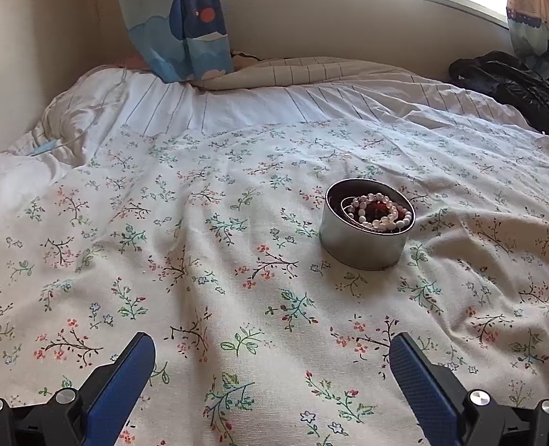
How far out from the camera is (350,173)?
402 millimetres

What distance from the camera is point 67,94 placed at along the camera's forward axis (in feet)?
2.037

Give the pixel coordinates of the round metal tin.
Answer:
(365, 242)

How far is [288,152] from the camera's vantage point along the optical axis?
0.478 meters

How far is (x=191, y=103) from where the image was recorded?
0.758m

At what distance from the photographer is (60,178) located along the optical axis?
374 millimetres

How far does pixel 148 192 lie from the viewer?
0.380 metres

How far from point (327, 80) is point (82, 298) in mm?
906

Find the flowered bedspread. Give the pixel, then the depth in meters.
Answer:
(225, 277), 0.263 meters

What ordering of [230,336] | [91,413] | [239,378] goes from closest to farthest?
1. [91,413]
2. [239,378]
3. [230,336]

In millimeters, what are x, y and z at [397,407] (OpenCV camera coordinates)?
(86, 124, 157)

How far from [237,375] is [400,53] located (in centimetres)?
127.0

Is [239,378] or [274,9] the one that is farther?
[274,9]

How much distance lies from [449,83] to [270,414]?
1.282 metres

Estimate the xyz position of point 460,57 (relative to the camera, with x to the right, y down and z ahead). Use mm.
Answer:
(824, -770, 954)

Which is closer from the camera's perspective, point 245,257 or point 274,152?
point 245,257

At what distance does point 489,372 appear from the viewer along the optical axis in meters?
0.155

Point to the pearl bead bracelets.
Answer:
(381, 216)

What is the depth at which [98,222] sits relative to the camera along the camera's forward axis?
0.352 meters

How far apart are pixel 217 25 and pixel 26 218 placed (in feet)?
2.877
